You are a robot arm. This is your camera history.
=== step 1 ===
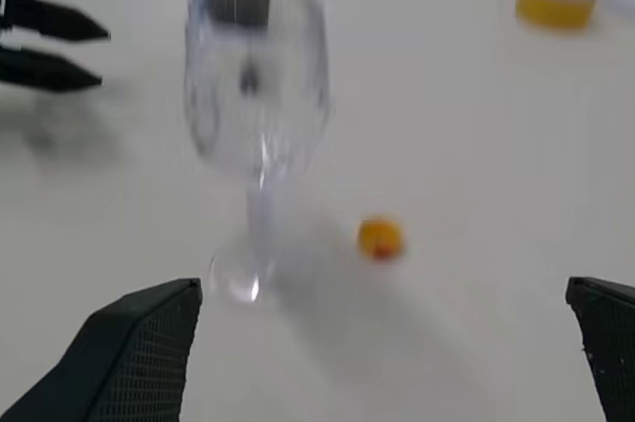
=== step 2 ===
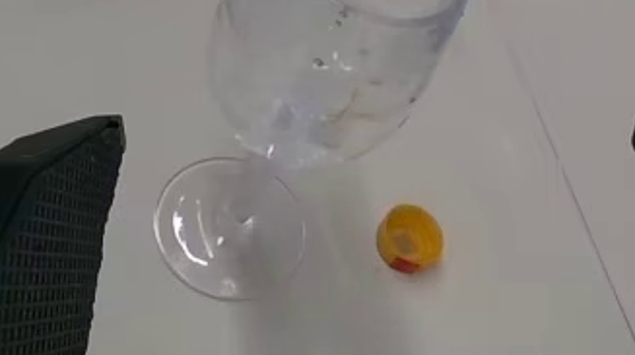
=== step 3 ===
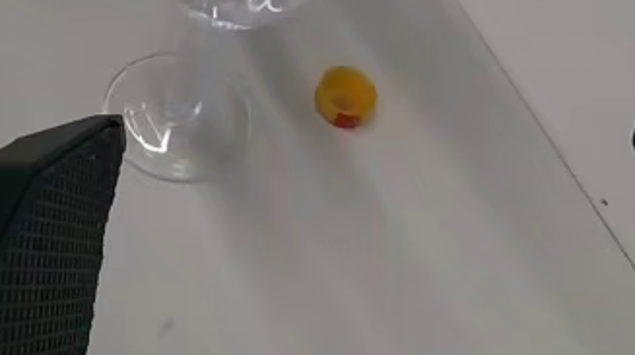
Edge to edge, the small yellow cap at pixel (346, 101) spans 3.1 centimeters.
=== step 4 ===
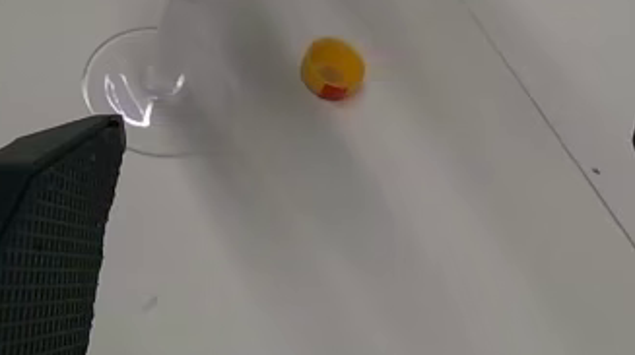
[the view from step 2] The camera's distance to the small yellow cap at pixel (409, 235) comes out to 34.9 centimeters.
